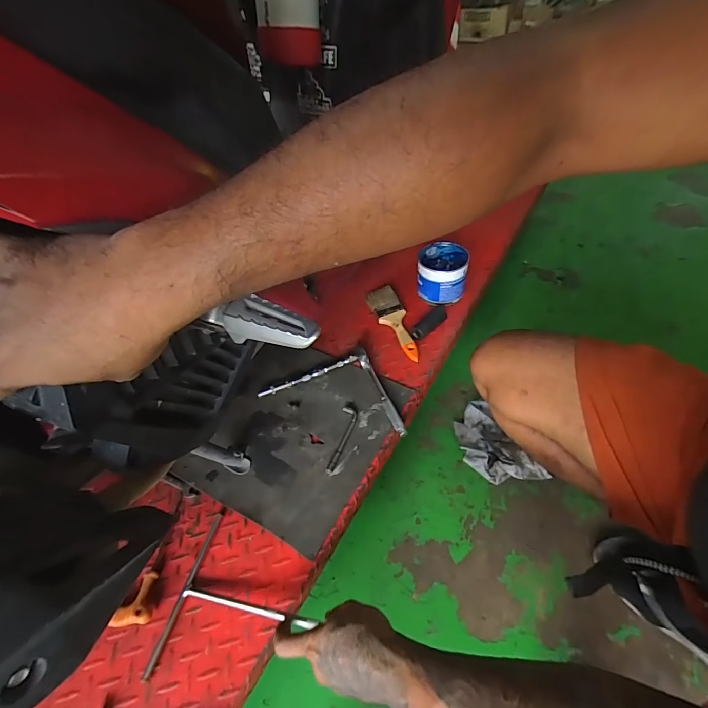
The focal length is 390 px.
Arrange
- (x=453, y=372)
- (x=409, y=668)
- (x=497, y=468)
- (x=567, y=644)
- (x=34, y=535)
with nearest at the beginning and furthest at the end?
(x=34, y=535) < (x=409, y=668) < (x=567, y=644) < (x=497, y=468) < (x=453, y=372)

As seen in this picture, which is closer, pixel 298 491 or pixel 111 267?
pixel 111 267

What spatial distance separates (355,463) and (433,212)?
474mm

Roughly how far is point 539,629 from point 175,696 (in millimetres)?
495

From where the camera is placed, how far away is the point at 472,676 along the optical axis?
0.307 metres

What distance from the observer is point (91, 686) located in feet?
1.519

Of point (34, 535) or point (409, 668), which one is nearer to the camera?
point (34, 535)

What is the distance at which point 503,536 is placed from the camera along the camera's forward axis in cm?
66.0

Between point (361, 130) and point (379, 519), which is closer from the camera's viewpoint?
point (361, 130)

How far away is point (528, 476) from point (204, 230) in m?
0.711

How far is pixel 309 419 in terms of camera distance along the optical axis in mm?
674

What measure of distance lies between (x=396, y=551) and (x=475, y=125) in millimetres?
651

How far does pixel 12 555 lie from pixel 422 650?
323 mm

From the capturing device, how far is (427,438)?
31.38 inches

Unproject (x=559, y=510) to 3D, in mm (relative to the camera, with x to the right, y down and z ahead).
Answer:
(355, 271, 676)

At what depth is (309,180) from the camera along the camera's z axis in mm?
189

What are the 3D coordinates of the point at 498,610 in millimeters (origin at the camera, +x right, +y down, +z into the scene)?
(220, 390, 595)

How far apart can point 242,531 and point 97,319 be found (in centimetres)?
45.7

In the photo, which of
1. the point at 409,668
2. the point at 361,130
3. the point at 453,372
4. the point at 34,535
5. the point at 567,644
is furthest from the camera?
the point at 453,372

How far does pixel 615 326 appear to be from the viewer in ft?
3.175

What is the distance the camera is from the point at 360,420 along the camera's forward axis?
657 millimetres

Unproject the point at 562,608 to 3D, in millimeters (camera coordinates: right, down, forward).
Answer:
(315, 384, 591)

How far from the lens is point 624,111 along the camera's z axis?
18.0cm
